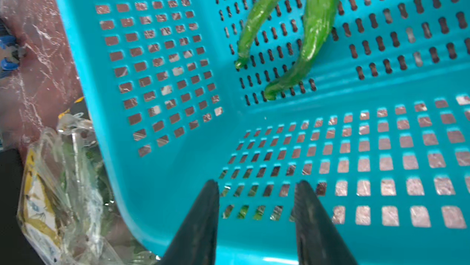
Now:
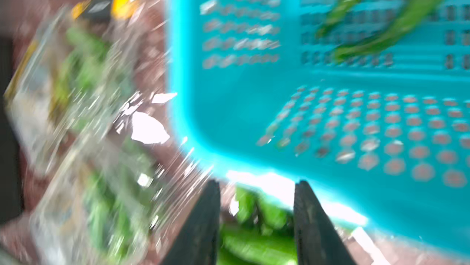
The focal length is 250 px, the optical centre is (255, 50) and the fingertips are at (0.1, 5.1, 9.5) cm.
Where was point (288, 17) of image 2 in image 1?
[222, 66]
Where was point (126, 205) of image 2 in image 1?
out of view
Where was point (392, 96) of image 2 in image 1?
[321, 119]
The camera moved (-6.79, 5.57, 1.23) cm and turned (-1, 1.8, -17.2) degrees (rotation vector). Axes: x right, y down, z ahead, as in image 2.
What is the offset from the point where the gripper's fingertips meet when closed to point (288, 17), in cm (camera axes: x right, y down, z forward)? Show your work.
Match in image 1: (222, 66)
Lens distortion: small
Without the rotation = (222, 66) rotated by (1, -1.8, 17.2) degrees = (211, 50)
Parallax in x = 211 - 288 = -77 px
Pixels from centre = 211 - 255 = -44 px
Depth = (focal length * move right - pixels from centre * move ahead) / parallax = (250 * (-6.79) - (-44) * 1.23) / (-77) = (-1697.5 - (-54.12)) / (-77) = -1643.38 / (-77) = 21.3 cm
Right of the camera ≈ 2.9 cm
Down from the camera ≈ -2.6 cm
Offset = (right, down, depth) - fingertips = (2.9, -2.6, 21.3) - (0.1, 5.1, 9.5) = (2.8, -7.7, 11.8) cm
Between the fingers? no
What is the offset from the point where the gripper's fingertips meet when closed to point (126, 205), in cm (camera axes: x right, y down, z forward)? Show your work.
Match in image 1: out of view, so can't triangulate
Depth ≈ 25.7 cm
Right of the camera ≈ -13.2 cm
Down from the camera ≈ 14.9 cm
Offset = (right, down, depth) - fingertips = (-13.2, 14.9, 25.7) - (0.1, 5.1, 9.5) = (-13.3, 9.8, 16.2) cm
Between the fingers? no
